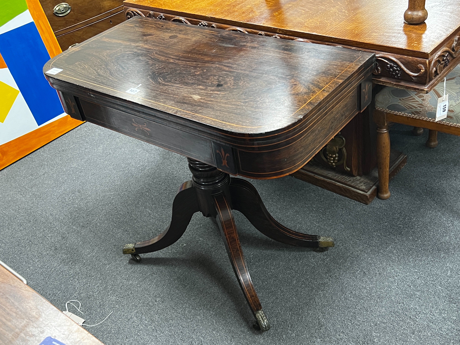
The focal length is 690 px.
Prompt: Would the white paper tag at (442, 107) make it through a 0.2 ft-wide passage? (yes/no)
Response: yes

